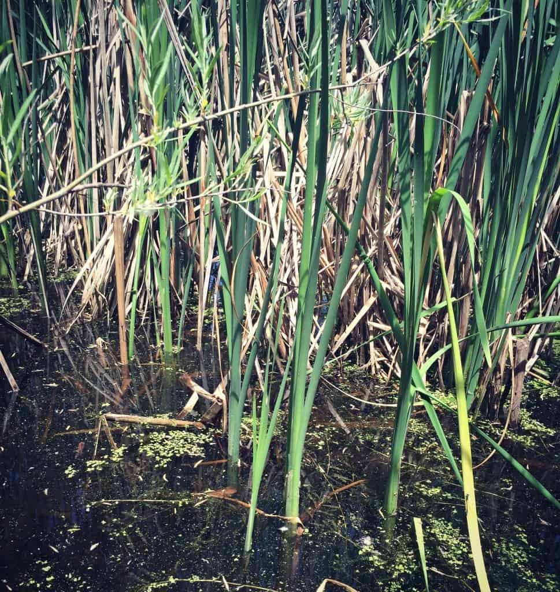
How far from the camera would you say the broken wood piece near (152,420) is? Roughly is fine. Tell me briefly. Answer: Roughly 197 cm from the viewpoint.
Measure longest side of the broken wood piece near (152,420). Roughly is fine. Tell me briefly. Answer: Approximately 22 cm.
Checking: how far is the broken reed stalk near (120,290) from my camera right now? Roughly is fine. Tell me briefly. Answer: 224 cm.
